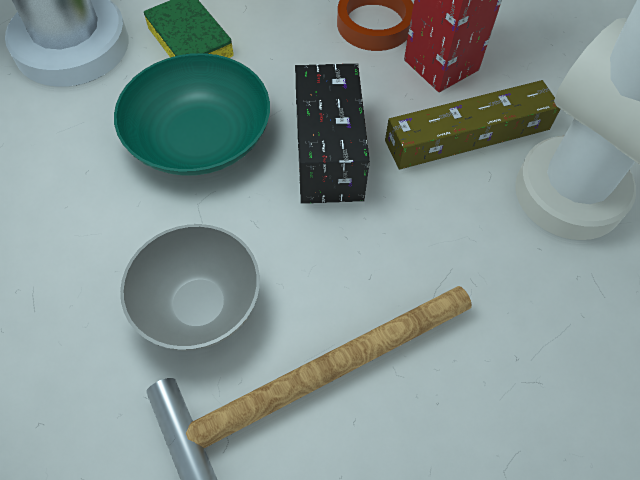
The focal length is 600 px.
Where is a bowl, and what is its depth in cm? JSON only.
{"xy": [192, 114], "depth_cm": 70.4}
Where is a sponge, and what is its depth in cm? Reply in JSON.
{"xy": [187, 29], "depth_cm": 74.1}
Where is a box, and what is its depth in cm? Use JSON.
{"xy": [470, 124], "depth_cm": 65.5}
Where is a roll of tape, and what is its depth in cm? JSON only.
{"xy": [371, 36], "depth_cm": 74.5}
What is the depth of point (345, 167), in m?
0.59
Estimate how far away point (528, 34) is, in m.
0.78
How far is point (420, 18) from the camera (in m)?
0.69
